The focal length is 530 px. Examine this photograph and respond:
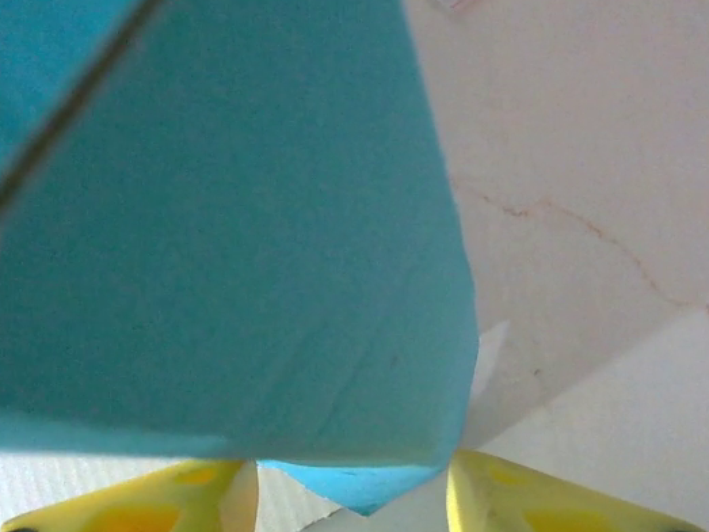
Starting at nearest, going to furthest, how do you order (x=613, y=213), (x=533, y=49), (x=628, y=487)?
(x=628, y=487), (x=613, y=213), (x=533, y=49)

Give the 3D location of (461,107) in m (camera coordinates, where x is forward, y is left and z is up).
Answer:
(0.160, -0.032, 0.047)

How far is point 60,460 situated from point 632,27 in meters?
0.21

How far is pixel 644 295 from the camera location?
13.4 cm

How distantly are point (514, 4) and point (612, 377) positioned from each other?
117 millimetres

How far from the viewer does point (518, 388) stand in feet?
0.43

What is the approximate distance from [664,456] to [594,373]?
0.02 m

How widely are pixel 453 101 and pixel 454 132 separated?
0.01 meters

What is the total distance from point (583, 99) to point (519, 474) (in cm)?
11.6

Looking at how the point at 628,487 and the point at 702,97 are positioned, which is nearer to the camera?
the point at 628,487

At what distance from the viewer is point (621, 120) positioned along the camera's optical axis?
0.493 ft

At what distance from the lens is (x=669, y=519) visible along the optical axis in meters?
0.07

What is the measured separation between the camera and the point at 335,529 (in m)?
0.13

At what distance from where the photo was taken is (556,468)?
0.12 meters

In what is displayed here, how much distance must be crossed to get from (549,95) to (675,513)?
0.370 feet

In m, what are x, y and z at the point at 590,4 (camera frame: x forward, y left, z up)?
(0.164, -0.072, 0.079)

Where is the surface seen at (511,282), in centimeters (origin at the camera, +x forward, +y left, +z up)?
(14.1, -4.1, -0.4)

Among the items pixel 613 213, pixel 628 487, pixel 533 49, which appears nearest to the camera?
pixel 628 487

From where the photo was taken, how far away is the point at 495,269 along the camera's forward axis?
14.3 cm

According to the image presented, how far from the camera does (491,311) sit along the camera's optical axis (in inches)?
5.47

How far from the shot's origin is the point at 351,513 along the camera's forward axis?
0.13 m

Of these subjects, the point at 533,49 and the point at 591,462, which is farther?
the point at 533,49
